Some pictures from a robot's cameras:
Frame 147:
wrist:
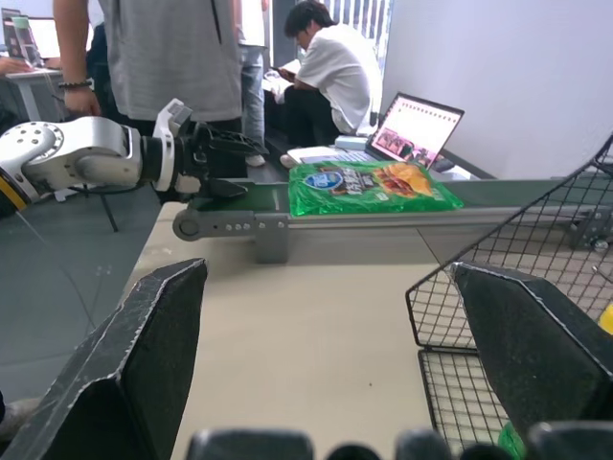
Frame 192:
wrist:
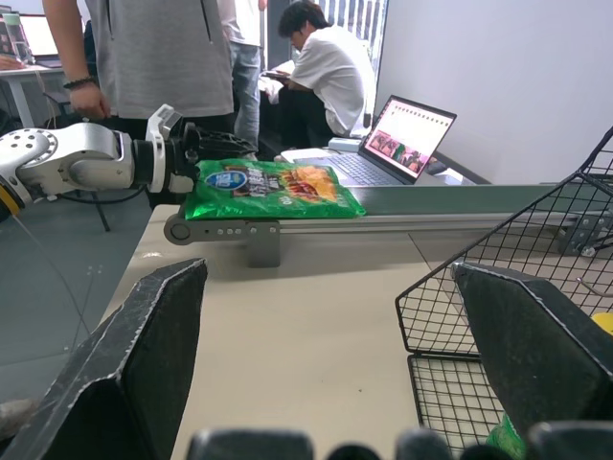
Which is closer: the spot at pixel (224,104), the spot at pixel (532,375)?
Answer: The spot at pixel (532,375).
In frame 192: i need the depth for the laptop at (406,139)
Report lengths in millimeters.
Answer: About 1105mm.
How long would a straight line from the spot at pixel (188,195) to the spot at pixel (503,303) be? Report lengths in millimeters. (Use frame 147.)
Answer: About 433mm.
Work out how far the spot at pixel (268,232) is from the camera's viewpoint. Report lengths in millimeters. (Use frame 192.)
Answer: About 484mm.
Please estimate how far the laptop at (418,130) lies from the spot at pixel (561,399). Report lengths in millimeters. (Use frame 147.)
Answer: About 1098mm.
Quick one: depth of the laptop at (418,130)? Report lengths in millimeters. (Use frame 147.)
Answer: About 1076mm.
